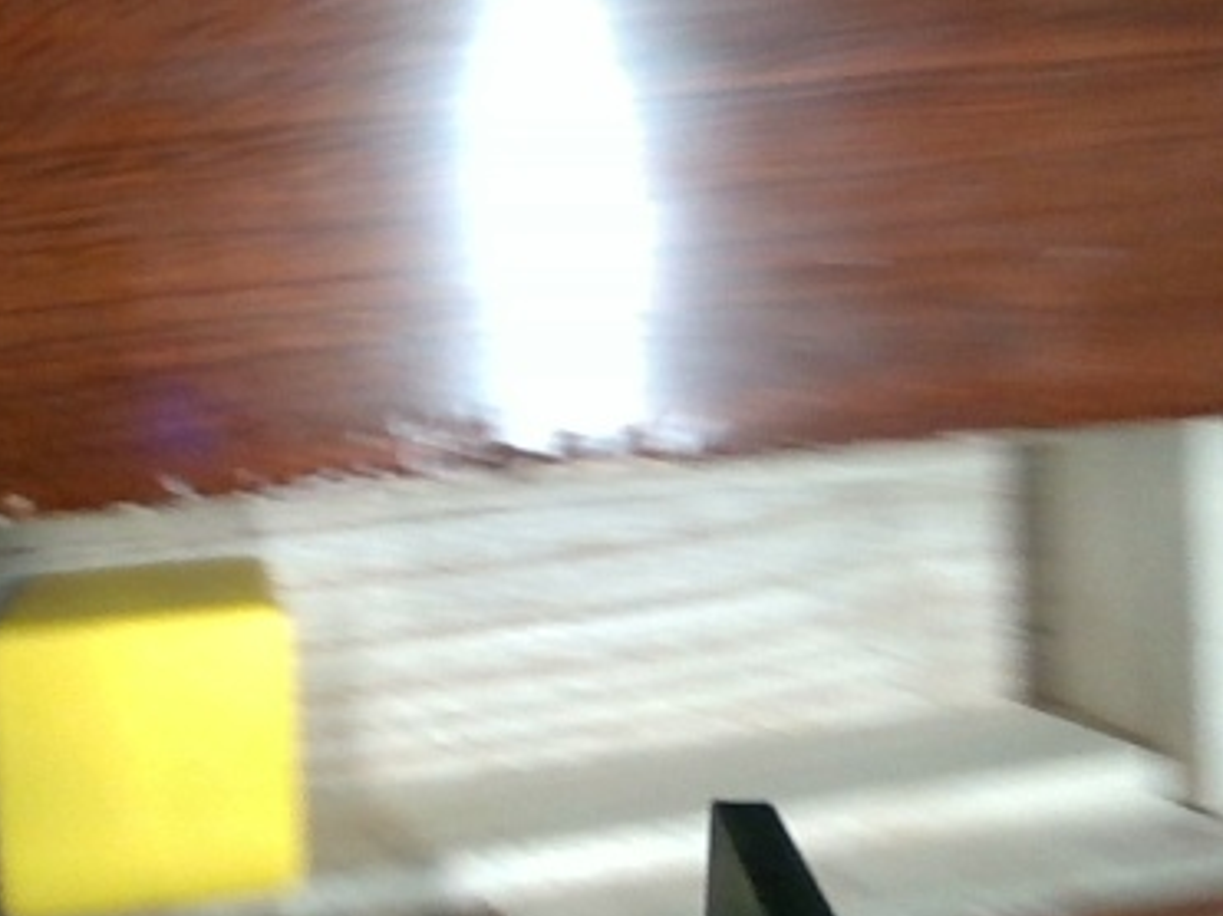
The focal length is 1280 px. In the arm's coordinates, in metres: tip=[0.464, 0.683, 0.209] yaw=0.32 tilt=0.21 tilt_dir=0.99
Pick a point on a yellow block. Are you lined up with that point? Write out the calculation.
Yellow block: at (140, 690)
Going straight down, the gripper lands at: (295, 667)
Offset right in the picture: about -0.028 m
Offset up in the picture: about 0.008 m
Picture right, in the arm's axes = (cos(yaw), sin(yaw)) = (cos(0.32), sin(0.32)) = (0.949, 0.315)
Picture up, in the arm's axes = (-sin(yaw), cos(yaw)) = (-0.315, 0.949)
Move = offset right * picture right + offset up * picture up = -0.028 * (0.949, 0.315) + 0.008 * (-0.315, 0.949) = (-0.029, -0.001) m
Target = tip + move = (0.464, 0.683) + (-0.029, -0.001) = (0.435, 0.682) m
Distance to move = sqrt((-0.029)^2 + (-0.001)^2) = 0.029 m
Lined up (within 0.02 m)? 0.029 >= 0.02, so no
